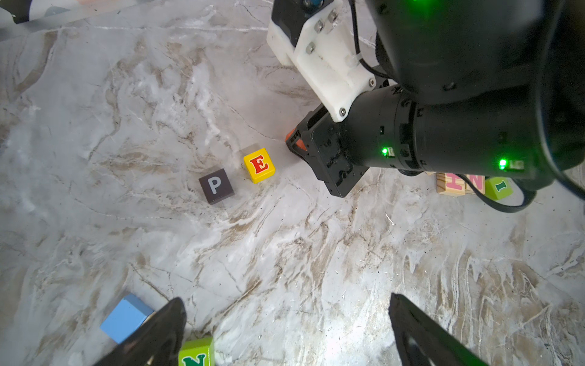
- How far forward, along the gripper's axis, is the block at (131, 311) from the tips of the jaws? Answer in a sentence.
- Along the tool axis, the block at (131, 311) sits beyond the tool tip by 0.064 metres.
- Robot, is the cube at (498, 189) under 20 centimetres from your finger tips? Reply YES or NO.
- NO
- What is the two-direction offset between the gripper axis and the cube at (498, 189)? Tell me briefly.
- You'd move 0.290 metres right and 0.039 metres down.
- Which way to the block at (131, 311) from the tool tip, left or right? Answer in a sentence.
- With the gripper as reference, the block at (131, 311) sits to the left.
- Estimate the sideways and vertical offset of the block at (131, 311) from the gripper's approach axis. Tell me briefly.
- The gripper should go 0.151 metres left and 0.098 metres down.
